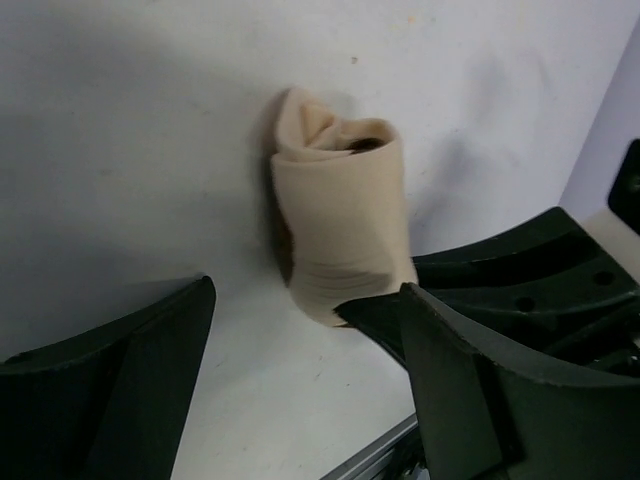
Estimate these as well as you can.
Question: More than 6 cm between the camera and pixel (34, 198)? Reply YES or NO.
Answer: YES

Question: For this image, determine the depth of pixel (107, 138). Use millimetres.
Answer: 107

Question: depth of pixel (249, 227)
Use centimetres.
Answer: 15.8

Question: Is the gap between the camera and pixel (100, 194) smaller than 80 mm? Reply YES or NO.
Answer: NO

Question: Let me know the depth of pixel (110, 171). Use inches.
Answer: 4.4

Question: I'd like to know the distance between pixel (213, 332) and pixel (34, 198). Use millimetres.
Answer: 86

